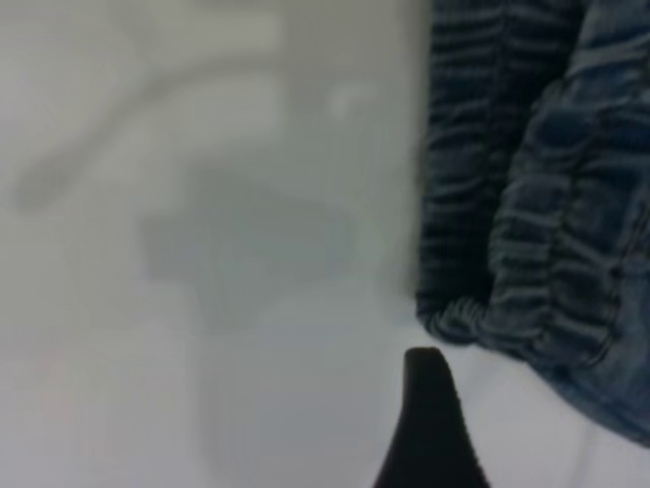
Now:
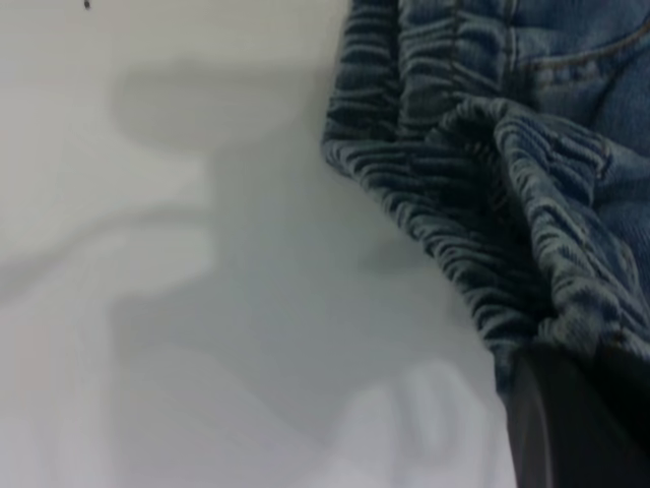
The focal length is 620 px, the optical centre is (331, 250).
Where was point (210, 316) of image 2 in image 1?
[281, 41]
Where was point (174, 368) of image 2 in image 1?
[238, 104]
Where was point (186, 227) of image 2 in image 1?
out of view
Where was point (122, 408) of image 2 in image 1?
[180, 148]
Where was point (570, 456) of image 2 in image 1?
on the gripper
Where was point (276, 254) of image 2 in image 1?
out of view
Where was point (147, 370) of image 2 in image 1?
[208, 105]
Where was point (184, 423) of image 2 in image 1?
[252, 171]
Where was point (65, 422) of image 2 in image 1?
[117, 160]
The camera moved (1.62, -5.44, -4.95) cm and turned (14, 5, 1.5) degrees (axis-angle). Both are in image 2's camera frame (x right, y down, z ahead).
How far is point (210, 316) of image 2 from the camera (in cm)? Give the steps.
Match in image 1: (281, 41)
Lens distortion: small
With the camera's turn undone = (281, 41) rotated by (-14, -5, -1.5) degrees = (226, 201)
Disparity in y = 201 - 316 = -115 px
Pixels from centre = 201 - 250 = -49 px
Depth = (focal length · move down - pixels from centre · move ahead) / disparity = (620 · (-5.44) - (-49) · (-4.95)) / (-115) = (-3372.8 - 242.55) / (-115) = -3615.35 / (-115) = 31.4 cm
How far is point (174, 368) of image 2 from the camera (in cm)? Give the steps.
Match in image 1: (238, 104)
Lens distortion: small
With the camera's turn undone = (238, 104) rotated by (-14, -5, -1.5) degrees = (183, 260)
Disparity in y = 260 - 368 = -108 px
Pixels from centre = 260 - 250 = 10 px
Depth = (focal length · move down - pixels from centre · move ahead) / disparity = (620 · (-5.44) - 10 · (-4.95)) / (-108) = (-3372.8 - (-49.5)) / (-108) = -3323.3 / (-108) = 30.8 cm
